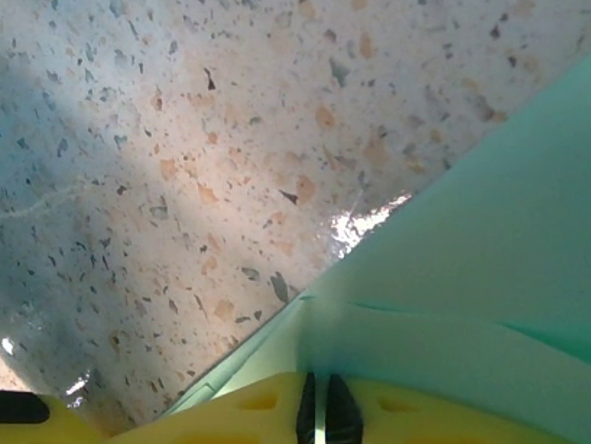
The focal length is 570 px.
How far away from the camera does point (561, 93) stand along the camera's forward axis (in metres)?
0.06

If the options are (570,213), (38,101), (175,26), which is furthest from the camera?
(38,101)

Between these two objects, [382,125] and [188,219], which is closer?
[382,125]

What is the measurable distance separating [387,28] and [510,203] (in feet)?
0.09

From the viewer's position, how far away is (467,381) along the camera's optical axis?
7.7 centimetres

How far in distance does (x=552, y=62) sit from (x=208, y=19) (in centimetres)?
4.9

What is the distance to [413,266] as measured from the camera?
77mm

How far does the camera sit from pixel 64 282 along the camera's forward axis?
0.426 ft

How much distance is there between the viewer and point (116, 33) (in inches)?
3.70

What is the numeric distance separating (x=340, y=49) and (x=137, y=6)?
0.04 metres

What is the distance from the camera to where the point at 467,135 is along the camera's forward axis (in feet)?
0.22

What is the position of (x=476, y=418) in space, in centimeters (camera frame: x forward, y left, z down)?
(7.2, -2.3, 2.5)

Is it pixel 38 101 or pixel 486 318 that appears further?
pixel 38 101

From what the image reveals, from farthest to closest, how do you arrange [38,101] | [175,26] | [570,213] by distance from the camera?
[38,101] → [175,26] → [570,213]

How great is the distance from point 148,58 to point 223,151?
0.066 ft

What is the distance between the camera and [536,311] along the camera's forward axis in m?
0.07

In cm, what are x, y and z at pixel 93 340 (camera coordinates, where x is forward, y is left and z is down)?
(13.1, 4.5, 2.7)

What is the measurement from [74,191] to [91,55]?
0.097 ft

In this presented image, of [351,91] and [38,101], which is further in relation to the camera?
[38,101]

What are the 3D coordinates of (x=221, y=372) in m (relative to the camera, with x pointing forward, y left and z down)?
(0.109, 0.014, 0.028)

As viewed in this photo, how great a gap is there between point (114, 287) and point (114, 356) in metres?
0.02

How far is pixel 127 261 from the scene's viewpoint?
11.3 cm

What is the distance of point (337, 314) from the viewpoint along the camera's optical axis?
0.09 m
